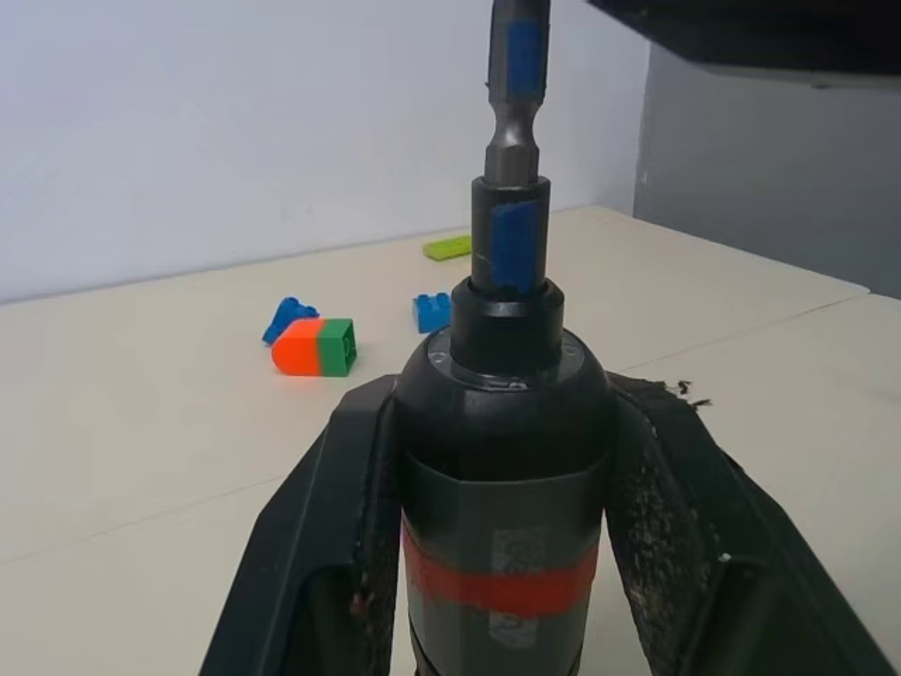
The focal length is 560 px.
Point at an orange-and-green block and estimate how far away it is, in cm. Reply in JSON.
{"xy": [314, 347], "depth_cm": 36.9}
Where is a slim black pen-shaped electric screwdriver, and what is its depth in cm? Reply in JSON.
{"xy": [499, 464], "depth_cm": 7.3}
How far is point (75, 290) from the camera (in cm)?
53.9
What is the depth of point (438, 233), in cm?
68.0
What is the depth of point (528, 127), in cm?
7.2
